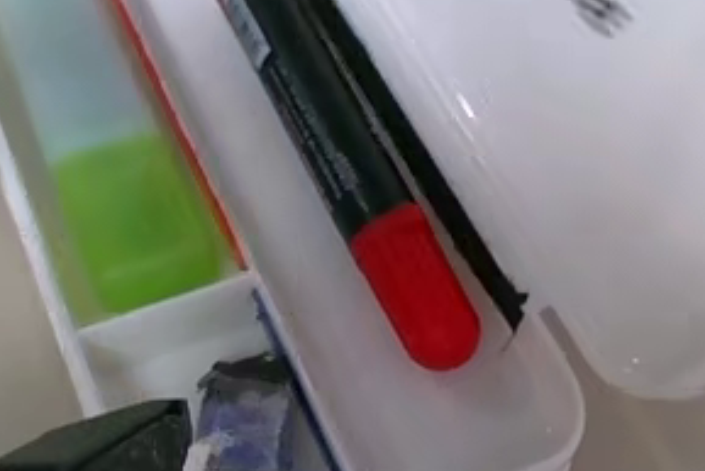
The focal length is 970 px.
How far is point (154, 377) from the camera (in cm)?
20.3
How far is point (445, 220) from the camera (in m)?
0.212
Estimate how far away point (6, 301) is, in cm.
21.1
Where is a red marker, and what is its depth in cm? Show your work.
Position in the image: (391, 240)
Edge pixels: (311, 173), (378, 138)
Span in the image = sqrt((378 - 311)**2 + (173 - 138)**2) = 76 px
Physical span ~ 1.7 cm
Depth = focal length * physical span / span in the image = 970 * 1.7 / 76 = 21.7 cm
